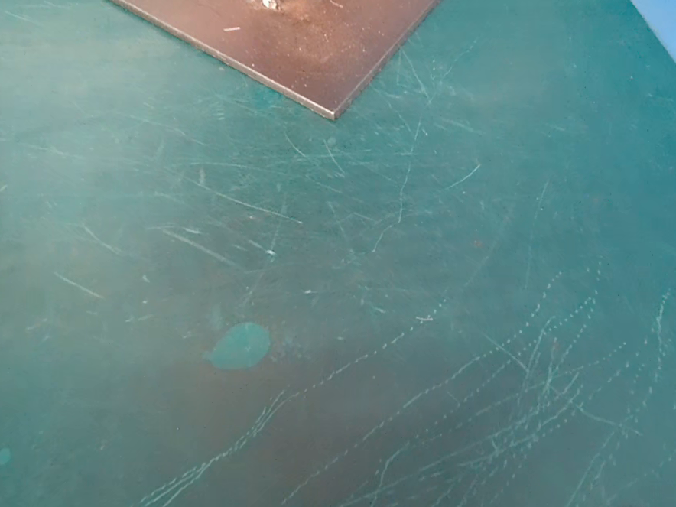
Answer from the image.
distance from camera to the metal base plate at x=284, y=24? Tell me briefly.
26.2 cm from the camera.

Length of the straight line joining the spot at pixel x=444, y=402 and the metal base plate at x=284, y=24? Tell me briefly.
Around 19.0 cm, point to point.

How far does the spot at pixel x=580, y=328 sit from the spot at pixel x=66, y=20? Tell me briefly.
Close to 26.6 cm.

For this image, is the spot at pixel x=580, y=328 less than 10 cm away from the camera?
no

